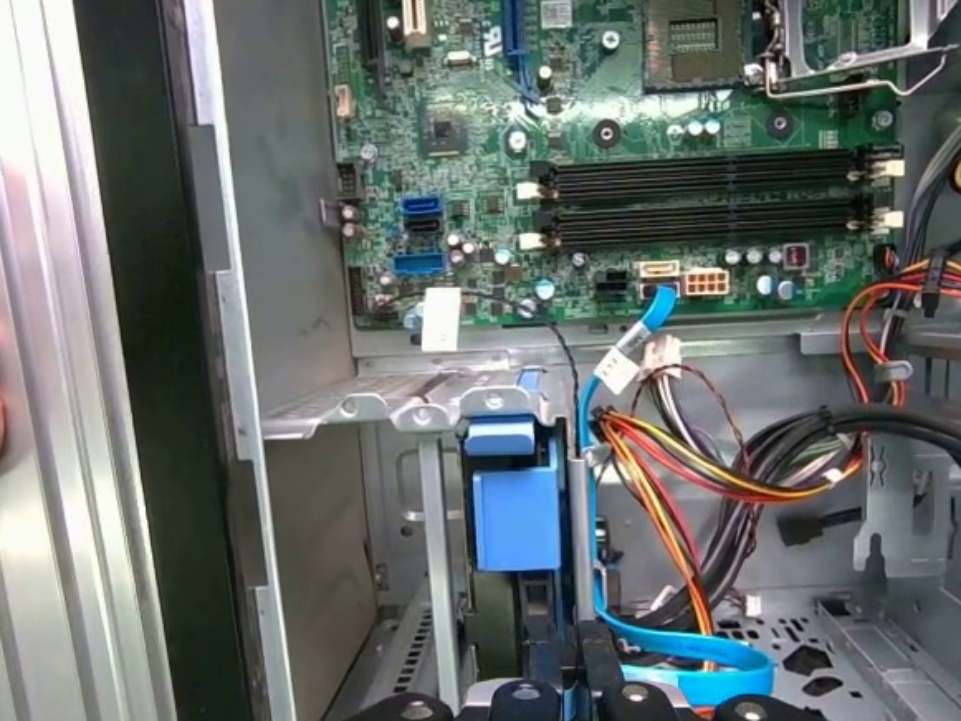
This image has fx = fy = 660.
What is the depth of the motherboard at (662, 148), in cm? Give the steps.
Actual size ≈ 24.8 cm
Opposite edges: (336, 160), (895, 140)
Size in pixels = √((895 − 336)² + (160 − 140)²) = 559 px
Depth = focal length × actual size / size in pixels = 660 × 24.8 / 559 = 29.3 cm
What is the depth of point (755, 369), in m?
0.313
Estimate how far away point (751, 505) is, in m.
0.258
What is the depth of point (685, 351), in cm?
31.1
